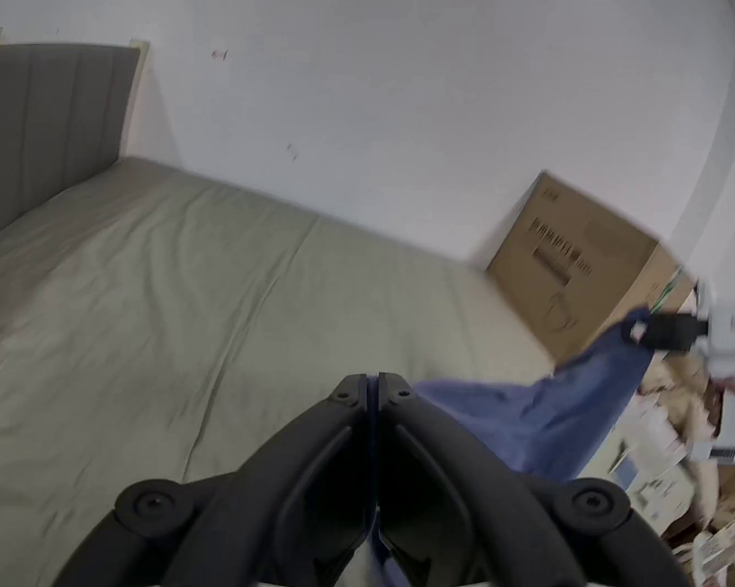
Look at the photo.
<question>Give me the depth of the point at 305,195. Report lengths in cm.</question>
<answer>Approx. 101.6cm</answer>
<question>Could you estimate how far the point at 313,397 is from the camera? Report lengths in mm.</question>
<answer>Approx. 458mm</answer>
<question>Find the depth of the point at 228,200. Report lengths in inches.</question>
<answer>Approx. 32.9in</answer>
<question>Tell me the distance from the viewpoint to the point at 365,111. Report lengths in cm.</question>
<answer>Approx. 87.6cm</answer>
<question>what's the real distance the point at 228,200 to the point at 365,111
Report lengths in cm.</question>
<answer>Approx. 50.9cm</answer>
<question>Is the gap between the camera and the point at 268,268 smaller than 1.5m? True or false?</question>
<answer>True</answer>
